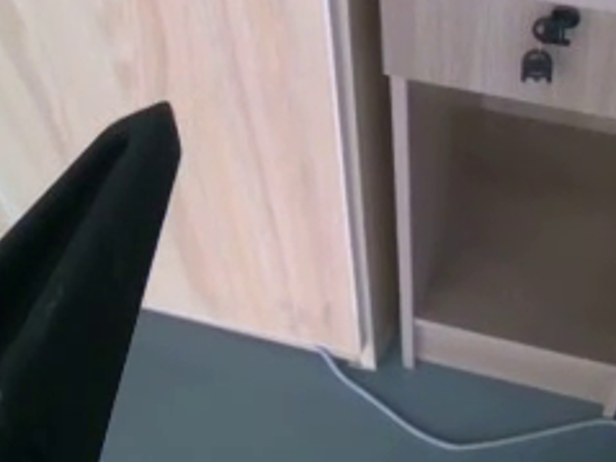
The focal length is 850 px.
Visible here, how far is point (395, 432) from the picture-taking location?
105.6cm

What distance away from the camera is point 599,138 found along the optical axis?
1.121 metres

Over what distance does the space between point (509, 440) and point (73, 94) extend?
0.634m

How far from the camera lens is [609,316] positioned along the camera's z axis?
98.2cm

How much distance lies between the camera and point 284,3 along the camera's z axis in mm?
645

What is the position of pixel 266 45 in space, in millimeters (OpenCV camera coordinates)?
(-32, -148, 683)

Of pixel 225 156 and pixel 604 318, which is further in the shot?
pixel 604 318

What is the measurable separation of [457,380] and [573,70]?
56.1cm

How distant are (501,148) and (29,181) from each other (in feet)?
1.912

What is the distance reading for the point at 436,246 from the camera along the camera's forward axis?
1024 mm

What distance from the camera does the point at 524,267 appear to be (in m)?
1.031

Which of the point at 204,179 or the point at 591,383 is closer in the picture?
the point at 204,179

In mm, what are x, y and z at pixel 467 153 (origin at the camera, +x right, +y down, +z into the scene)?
(214, -103, 1126)

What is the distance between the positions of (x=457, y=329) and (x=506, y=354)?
0.070m

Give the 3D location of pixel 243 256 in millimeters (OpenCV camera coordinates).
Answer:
(-67, 27, 941)

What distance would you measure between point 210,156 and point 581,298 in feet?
1.570

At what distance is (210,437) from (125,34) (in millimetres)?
542

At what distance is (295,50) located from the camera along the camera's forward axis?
678 mm

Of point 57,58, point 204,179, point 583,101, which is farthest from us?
point 204,179

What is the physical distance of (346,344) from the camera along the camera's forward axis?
1.024 meters

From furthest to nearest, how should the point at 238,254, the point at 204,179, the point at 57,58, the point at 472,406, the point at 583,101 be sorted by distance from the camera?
the point at 472,406
the point at 238,254
the point at 204,179
the point at 57,58
the point at 583,101

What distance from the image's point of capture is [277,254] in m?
0.915

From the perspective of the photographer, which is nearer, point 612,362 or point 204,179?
point 204,179
